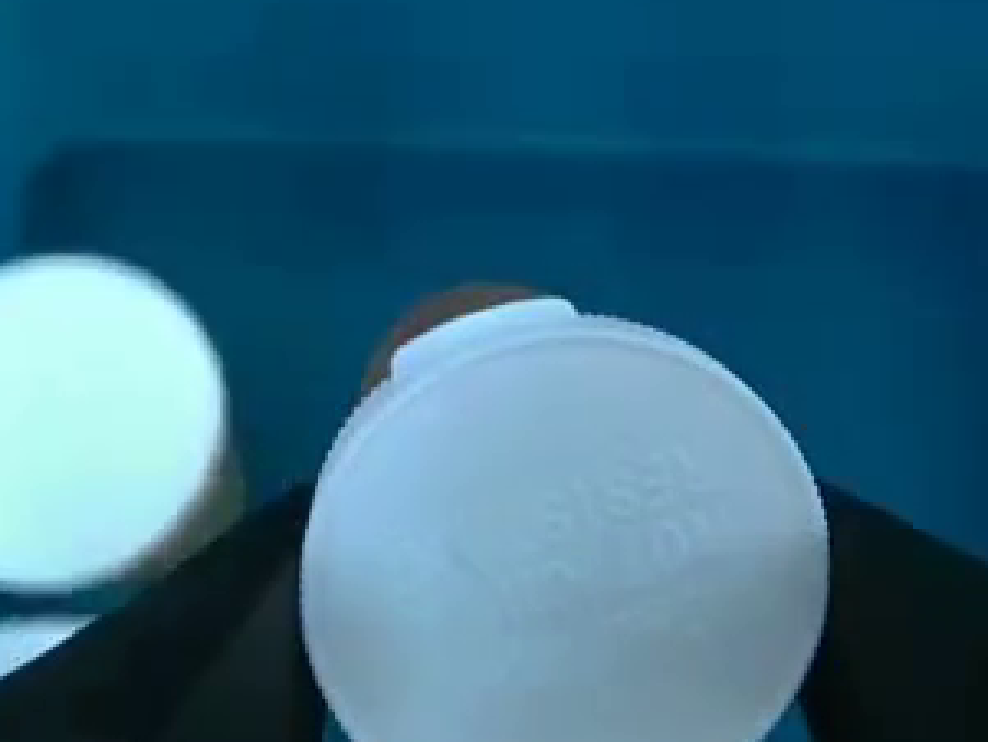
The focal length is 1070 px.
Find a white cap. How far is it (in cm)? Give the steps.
Position in the image: (566, 546)
Opposite edges: (318, 494), (810, 658)
Apparent size = √((810 - 318)² + (658 - 494)²) = 519 px
Actual size ≈ 4.4 cm
Distance from the camera = focal length · actual size / apparent size = 1070 · 4.4 / 519 = 9.1 cm
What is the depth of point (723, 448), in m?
0.087
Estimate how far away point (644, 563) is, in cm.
8.7
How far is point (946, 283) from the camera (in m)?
0.238
